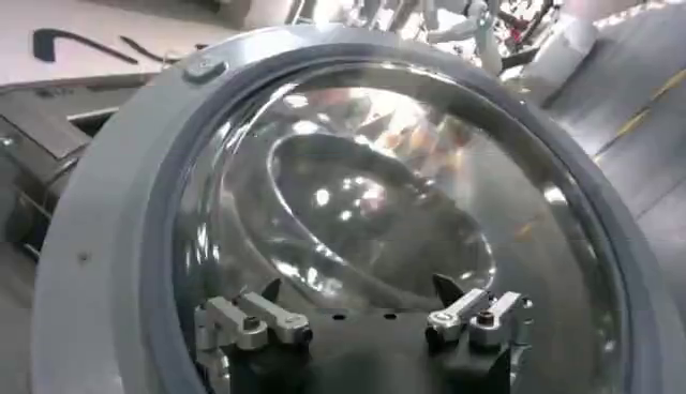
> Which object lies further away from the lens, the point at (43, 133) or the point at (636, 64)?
The point at (636, 64).
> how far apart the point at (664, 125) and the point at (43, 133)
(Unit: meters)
1.53 m.
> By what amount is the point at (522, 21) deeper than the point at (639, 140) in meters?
4.70 m.
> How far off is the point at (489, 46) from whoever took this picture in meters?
2.49 m.
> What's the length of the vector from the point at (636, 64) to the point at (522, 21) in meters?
5.18 m.
